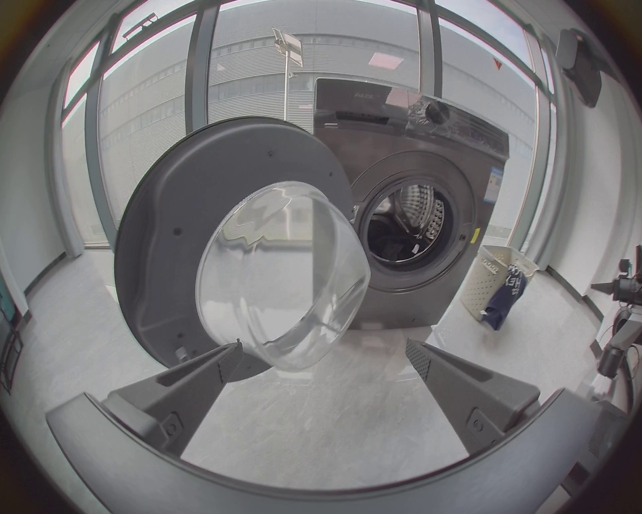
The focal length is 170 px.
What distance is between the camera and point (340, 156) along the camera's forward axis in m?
0.371

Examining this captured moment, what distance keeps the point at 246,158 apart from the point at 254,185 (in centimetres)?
3.2

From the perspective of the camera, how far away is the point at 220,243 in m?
0.174

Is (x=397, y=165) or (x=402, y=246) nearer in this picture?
(x=397, y=165)

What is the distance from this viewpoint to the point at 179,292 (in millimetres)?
154

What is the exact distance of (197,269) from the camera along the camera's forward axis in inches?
6.41

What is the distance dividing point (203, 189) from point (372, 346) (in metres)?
0.744

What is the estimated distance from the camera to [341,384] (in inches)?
20.31

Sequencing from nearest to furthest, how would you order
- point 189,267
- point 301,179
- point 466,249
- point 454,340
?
point 189,267
point 301,179
point 466,249
point 454,340

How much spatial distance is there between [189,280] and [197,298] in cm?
2.6

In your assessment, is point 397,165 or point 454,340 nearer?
point 397,165

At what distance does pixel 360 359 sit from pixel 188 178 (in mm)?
719

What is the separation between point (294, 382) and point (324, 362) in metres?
0.133

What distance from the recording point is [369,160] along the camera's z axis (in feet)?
1.225

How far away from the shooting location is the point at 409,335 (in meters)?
0.686

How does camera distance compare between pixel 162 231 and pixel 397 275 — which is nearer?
pixel 162 231

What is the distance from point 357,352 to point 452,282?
0.458 m

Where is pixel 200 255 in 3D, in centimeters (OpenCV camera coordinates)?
(-12.7, -0.1, 16.1)

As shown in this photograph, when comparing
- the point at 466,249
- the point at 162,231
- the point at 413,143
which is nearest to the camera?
the point at 162,231

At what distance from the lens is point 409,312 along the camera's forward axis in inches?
25.43

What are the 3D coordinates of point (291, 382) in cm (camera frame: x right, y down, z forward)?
(-10.0, 43.6, 51.7)

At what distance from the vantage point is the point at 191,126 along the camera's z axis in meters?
0.756

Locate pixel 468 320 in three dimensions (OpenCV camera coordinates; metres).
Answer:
(0.799, 0.344, 0.728)
